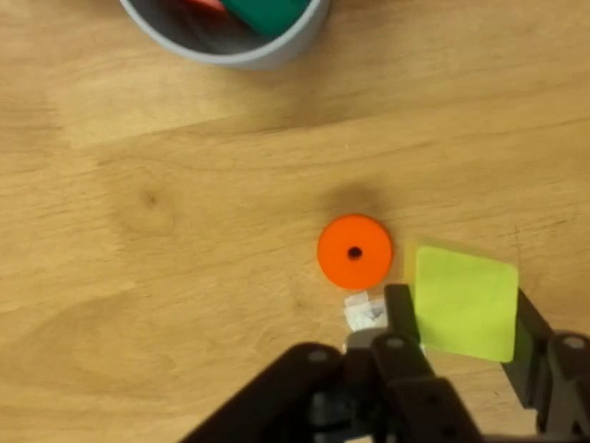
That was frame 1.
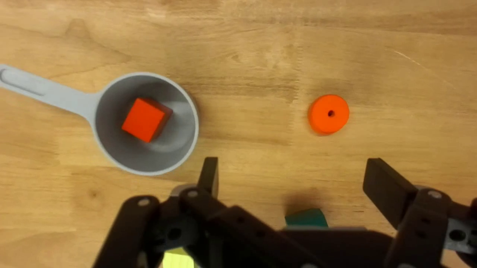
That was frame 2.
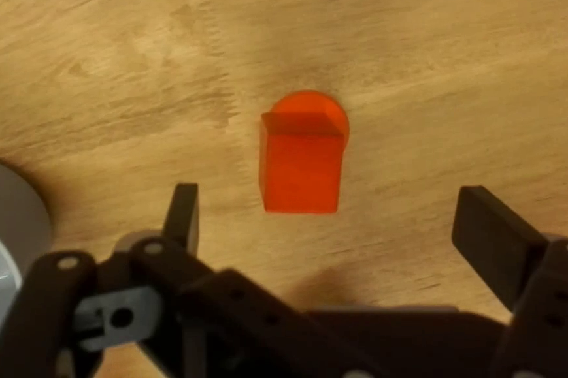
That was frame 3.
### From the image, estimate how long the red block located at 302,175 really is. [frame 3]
4.2 cm

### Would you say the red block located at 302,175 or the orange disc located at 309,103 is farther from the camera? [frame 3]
the orange disc

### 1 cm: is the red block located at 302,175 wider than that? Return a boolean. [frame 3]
true

